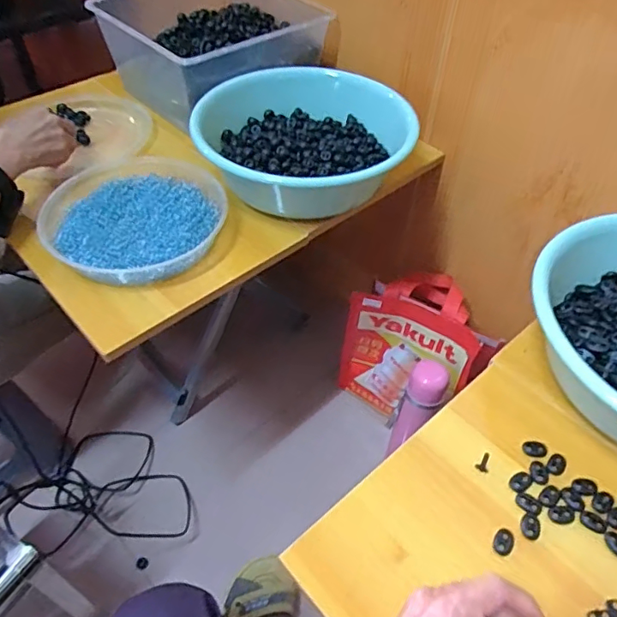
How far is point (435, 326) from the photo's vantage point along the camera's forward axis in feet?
2.842

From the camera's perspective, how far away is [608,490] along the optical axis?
1.511ft

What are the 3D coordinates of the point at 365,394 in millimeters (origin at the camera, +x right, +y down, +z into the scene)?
(114, 172, 1051)

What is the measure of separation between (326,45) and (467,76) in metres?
0.234

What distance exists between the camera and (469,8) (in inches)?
25.34

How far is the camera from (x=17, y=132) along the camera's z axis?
602mm

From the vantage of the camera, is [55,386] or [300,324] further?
[300,324]

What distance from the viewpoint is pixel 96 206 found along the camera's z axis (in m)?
0.656

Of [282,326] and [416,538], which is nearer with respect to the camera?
[416,538]

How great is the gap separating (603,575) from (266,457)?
2.136 ft

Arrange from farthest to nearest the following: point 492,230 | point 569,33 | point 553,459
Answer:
1. point 492,230
2. point 569,33
3. point 553,459

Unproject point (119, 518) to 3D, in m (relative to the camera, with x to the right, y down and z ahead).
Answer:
(-0.315, 0.351, 0.877)

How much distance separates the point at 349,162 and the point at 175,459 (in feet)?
2.013

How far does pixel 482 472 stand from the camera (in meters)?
0.474

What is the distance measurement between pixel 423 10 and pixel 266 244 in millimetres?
370

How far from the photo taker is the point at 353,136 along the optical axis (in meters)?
0.747

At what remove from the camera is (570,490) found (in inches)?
18.18

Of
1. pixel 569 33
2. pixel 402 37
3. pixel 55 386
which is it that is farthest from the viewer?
pixel 55 386

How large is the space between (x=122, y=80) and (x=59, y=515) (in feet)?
2.281

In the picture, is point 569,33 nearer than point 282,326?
Yes

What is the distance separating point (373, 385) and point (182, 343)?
0.363m

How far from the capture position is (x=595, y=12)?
56.3cm

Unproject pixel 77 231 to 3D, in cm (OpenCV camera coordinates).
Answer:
(-27.7, -9.2, 63.1)
